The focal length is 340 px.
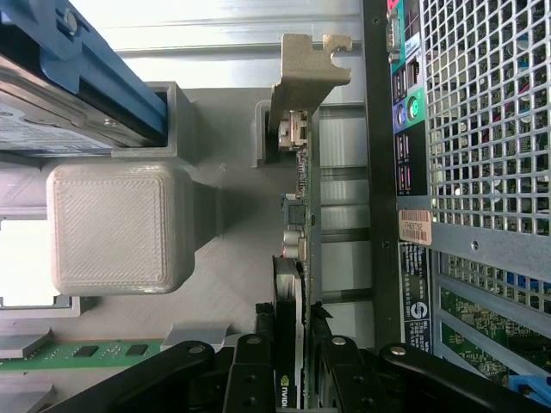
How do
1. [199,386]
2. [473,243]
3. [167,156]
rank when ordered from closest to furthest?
[199,386]
[473,243]
[167,156]

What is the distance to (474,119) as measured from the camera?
12.9 cm

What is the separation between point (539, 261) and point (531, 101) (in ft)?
0.156

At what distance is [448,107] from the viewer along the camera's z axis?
14.3cm

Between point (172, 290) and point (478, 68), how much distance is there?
12.9 centimetres

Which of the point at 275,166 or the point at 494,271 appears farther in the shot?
the point at 275,166

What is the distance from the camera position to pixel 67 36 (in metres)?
0.084

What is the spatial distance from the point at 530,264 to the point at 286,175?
5.35 inches

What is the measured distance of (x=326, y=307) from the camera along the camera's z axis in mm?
221

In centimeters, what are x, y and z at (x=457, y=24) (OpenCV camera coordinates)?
(7.3, -7.4, 13.4)

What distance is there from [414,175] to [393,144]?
3.0 centimetres

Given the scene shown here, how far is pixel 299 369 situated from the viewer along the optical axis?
0.131 meters

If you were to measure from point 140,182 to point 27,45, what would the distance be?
0.134ft

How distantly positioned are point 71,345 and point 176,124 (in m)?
0.148

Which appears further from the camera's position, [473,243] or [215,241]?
[215,241]

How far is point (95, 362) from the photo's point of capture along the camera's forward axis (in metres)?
0.185

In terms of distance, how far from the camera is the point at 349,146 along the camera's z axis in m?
0.217

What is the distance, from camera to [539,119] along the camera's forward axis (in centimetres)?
9.8

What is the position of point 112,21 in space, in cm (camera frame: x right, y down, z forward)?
(-10.3, -12.0, 21.2)

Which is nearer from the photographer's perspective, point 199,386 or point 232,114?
point 199,386

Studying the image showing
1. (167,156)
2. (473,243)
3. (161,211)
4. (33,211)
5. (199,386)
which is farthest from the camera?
(33,211)

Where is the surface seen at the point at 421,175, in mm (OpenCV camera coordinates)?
(74, -18, 171)

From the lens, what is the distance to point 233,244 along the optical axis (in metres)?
0.212
